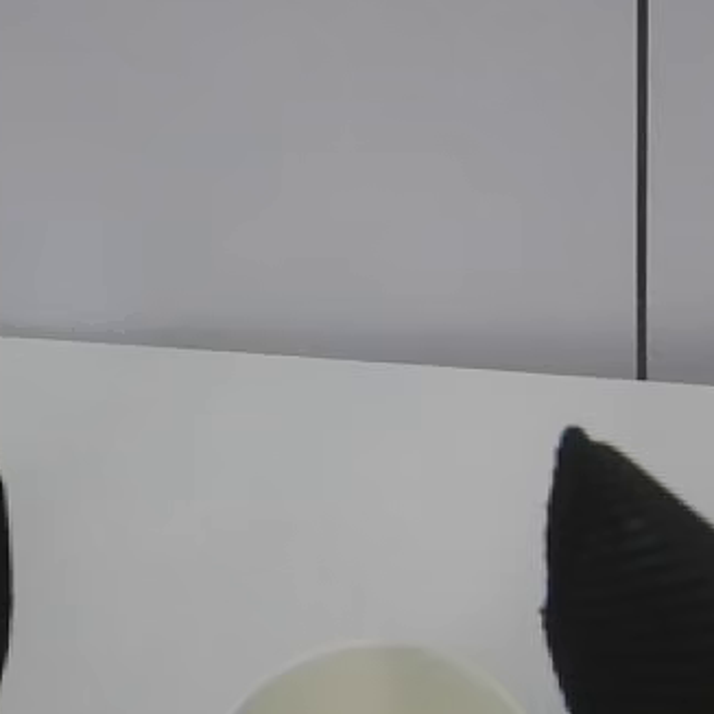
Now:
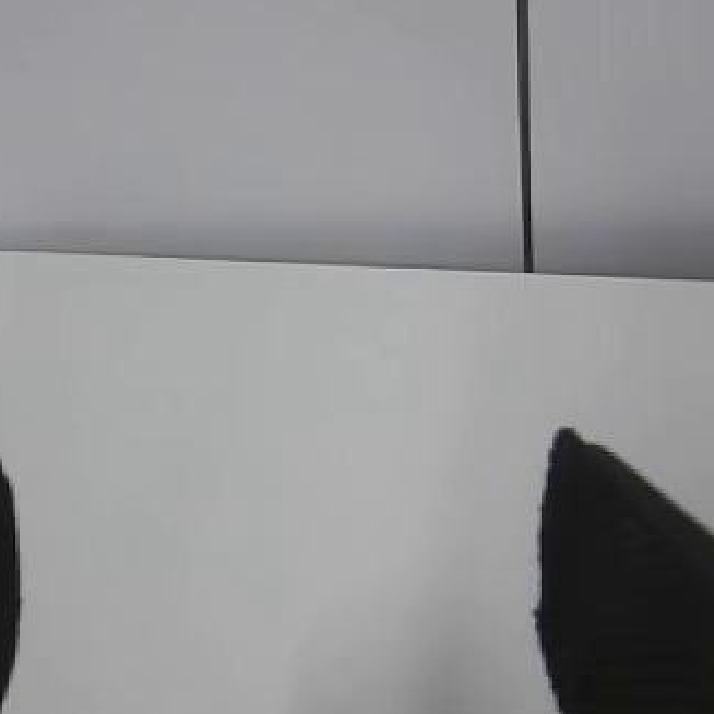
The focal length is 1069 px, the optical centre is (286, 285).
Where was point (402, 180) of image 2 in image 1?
[519, 280]
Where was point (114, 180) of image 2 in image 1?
[246, 275]
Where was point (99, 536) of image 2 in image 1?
[196, 565]
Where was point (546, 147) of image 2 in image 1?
[661, 246]
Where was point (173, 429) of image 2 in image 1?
[279, 484]
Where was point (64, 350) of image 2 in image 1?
[179, 419]
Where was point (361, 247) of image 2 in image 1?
[474, 356]
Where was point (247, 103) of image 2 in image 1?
[379, 195]
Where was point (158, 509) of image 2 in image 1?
[258, 547]
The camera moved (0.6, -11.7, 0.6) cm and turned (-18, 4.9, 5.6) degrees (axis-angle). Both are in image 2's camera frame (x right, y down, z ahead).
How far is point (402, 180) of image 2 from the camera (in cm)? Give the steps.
Match in image 1: (519, 280)
Lens distortion: small
Without the rotation = (519, 280) rotated by (18, -4.9, -5.6) degrees = (416, -85)
Parallax in y = -85 - 180 = -265 px
Pixels from centre = -85 - 285 = -370 px
Depth = (focal length * move down - pixels from centre * move ahead) / parallax = (1069 * (-11.7) - (-370) * 0.6) / (-265) = (-12507.3 - (-222)) / (-265) = -12285.3 / (-265) = 46.4 cm
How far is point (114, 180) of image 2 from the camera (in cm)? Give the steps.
Match in image 1: (246, 275)
Lens distortion: small
Without the rotation = (246, 275) rotated by (18, -4.9, -5.6) degrees = (131, -65)
Parallax in y = -65 - 180 = -245 px
Pixels from centre = -65 - 285 = -350 px
Depth = (focal length * move down - pixels from centre * move ahead) / parallax = (1069 * (-11.7) - (-350) * 0.6) / (-245) = (-12507.3 - (-210)) / (-245) = -12297.3 / (-245) = 50.2 cm
